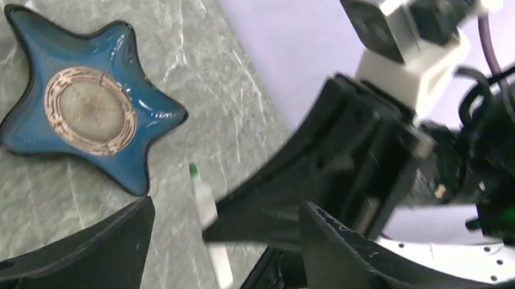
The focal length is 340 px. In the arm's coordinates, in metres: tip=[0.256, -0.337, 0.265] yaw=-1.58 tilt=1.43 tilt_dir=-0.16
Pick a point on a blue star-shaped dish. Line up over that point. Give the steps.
Blue star-shaped dish: pixel (54, 117)
Where the gripper would land: (34, 272)
Error right in the image ≈ -0.027 m, after correcting for the viewing angle (in raw pixels, the point is right of the landing spot)
Error up in the image ≈ 0.151 m
Image right, in the arm's axes = (cos(yaw), sin(yaw)) = (cos(-1.58), sin(-1.58)) = (-0.009, -1.000)
Image up, in the arm's axes = (-sin(yaw), cos(yaw)) = (1.000, -0.009)
Move = error right * image right + error up * image up = -0.027 * (-0.009, -1.000) + 0.151 * (1.000, -0.009) = (0.151, 0.026) m
Target = tip + move = (0.256, -0.337) + (0.151, 0.026) = (0.407, -0.311) m
Distance to move = sqrt(0.151^2 + 0.026^2) = 0.153 m
Lined up to begin with (within 0.02 m)? 0.153 >= 0.02, so no
